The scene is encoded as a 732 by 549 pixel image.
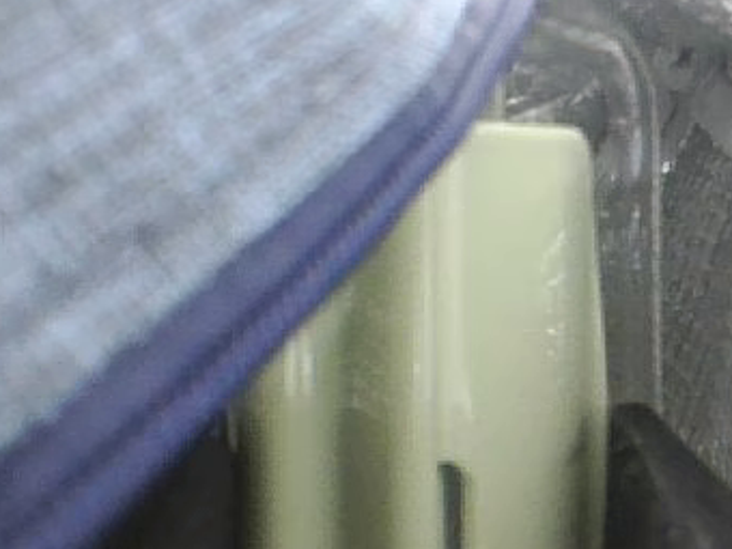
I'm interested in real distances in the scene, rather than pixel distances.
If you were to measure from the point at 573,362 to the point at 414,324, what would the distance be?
1.7cm

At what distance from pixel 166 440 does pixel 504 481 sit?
31mm

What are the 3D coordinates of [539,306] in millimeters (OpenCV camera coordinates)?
(16, 3, 99)

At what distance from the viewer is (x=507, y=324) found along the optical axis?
0.097 metres

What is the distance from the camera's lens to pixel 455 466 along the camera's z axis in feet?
0.315

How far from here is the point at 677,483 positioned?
0.313 feet

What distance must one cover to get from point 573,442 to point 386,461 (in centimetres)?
1.9

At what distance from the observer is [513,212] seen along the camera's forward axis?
98 mm

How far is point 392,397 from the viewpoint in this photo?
9.5cm

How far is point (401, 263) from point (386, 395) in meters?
0.012

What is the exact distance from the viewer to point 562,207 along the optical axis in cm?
10.0

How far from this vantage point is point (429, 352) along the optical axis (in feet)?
0.309

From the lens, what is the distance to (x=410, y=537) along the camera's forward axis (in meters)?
0.095

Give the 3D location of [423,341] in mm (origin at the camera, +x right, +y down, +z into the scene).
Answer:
(5, 6, 94)

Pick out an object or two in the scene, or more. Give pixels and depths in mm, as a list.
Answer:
- sage-green lunch box [420, 489]: 95 mm
